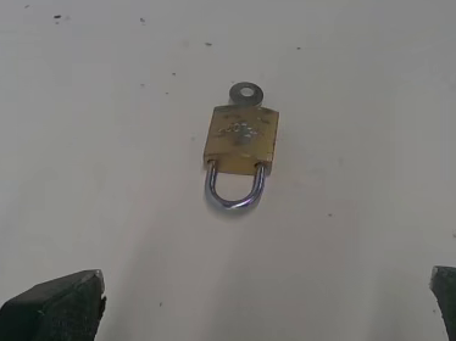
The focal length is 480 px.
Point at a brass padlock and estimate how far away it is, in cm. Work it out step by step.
Location: (243, 129)
Edge pixels: (207, 140), (273, 151)
Size in the image = √((273 - 207)² + (151 - 140)²) = 67 px
Physical size ≈ 2.3 cm
Depth = focal length × physical size / size in the image = 480 × 2.3 / 67 = 16.5 cm
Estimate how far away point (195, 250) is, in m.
0.160
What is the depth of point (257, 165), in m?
0.165
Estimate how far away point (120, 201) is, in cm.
17.1
